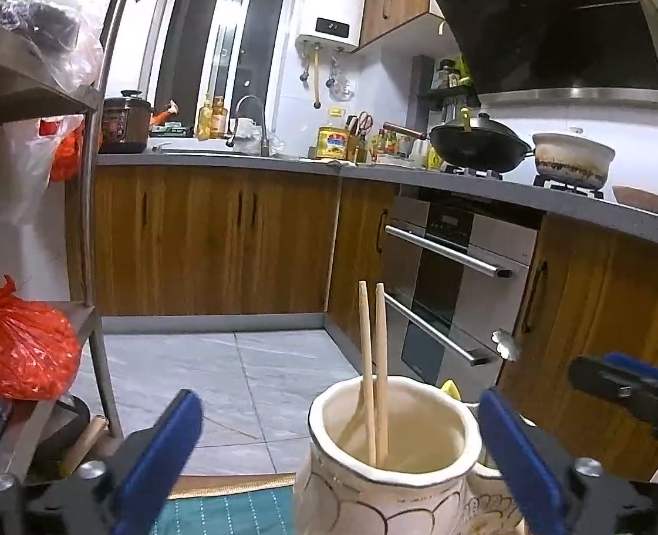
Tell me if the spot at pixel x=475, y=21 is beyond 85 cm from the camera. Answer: yes
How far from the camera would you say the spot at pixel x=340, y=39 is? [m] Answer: 1.732 m
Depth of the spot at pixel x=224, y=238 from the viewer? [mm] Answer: 1471 mm
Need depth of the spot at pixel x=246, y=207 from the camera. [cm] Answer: 146.9 cm
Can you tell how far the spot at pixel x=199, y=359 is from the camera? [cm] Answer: 134.7 cm
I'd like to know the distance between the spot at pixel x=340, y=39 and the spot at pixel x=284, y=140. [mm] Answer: 679 mm
